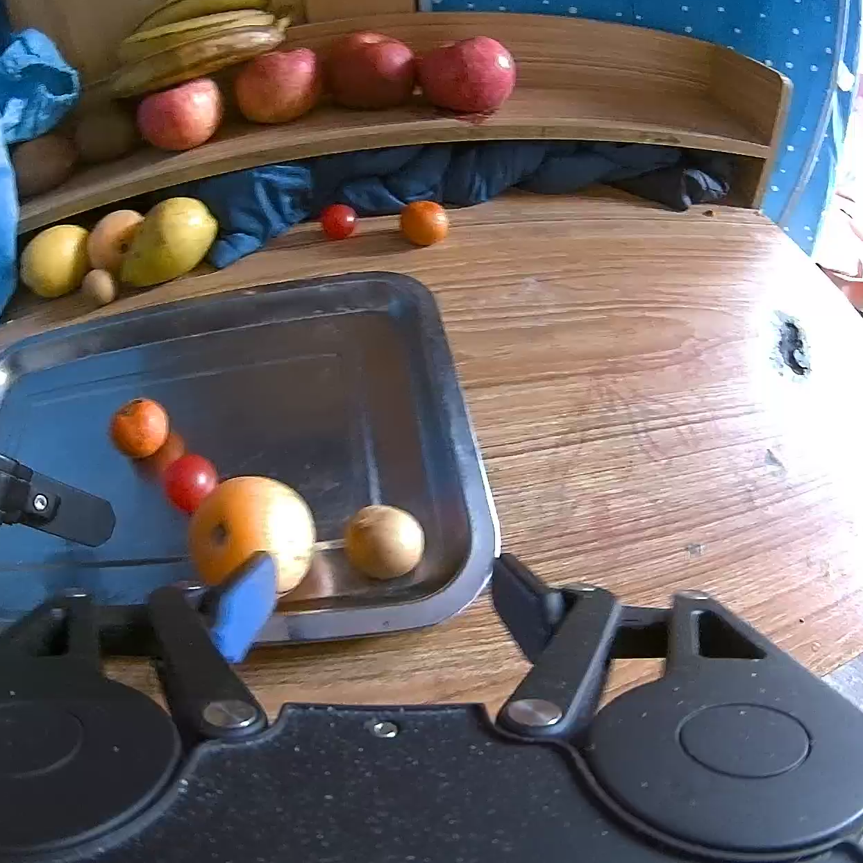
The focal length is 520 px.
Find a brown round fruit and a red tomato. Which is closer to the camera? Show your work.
Brown round fruit: at (384, 541), depth ~ 18.2 cm
Red tomato: at (190, 482), depth ~ 20.8 cm
Depths: 18.2 < 20.8
Closer to the camera: brown round fruit
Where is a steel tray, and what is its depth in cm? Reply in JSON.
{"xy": [447, 378], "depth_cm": 23.6}
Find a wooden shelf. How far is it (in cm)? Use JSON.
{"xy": [586, 121], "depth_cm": 30.5}
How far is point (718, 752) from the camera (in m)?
0.04
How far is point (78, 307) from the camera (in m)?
0.33
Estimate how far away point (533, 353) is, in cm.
25.9
